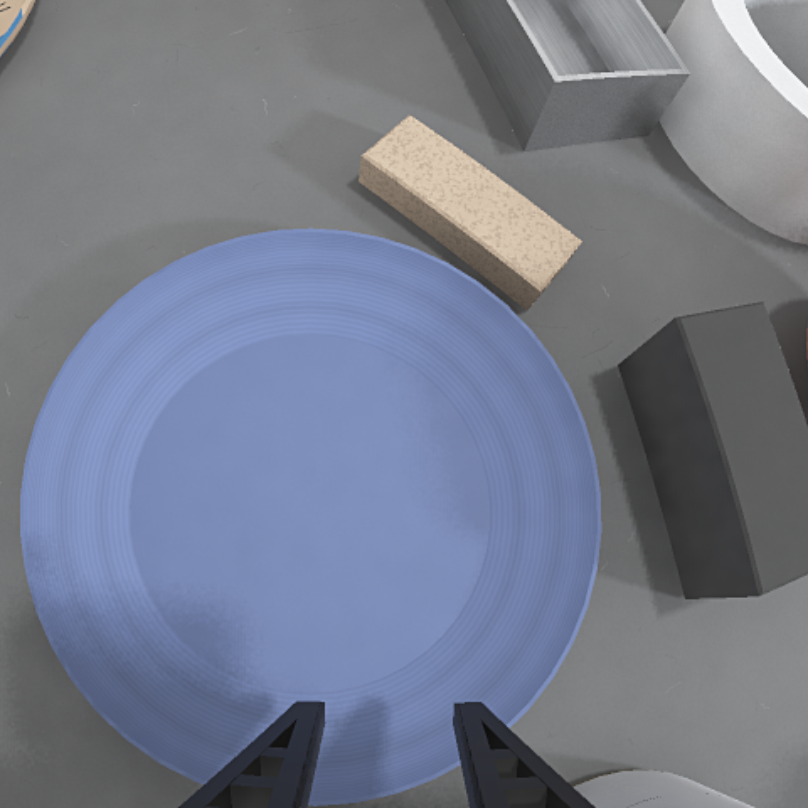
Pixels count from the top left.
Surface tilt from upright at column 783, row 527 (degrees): 90
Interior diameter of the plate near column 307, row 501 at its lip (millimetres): 131
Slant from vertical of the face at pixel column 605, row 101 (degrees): 0
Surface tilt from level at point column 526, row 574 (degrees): 23
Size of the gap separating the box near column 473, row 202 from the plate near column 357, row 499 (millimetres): 9
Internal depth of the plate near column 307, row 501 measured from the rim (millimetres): 11
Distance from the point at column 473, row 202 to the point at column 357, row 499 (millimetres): 80
